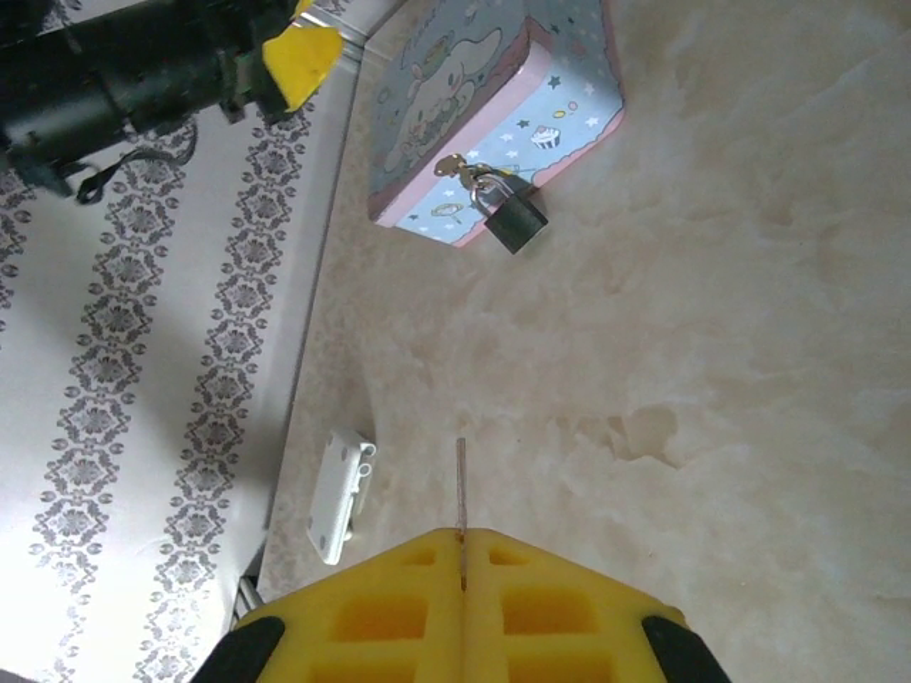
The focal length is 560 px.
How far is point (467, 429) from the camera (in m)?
0.377
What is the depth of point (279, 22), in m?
0.287
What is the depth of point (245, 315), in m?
0.719
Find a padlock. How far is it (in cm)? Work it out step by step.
Position in the image: (517, 221)
Opposite edges: (476, 182), (531, 238)
Apparent size = √((531 - 476)² + (238 - 182)²) = 78 px
Physical size ≈ 4.9 cm
Distance = focal length × physical size / apparent size = 560 × 4.9 / 78 = 35.2 cm
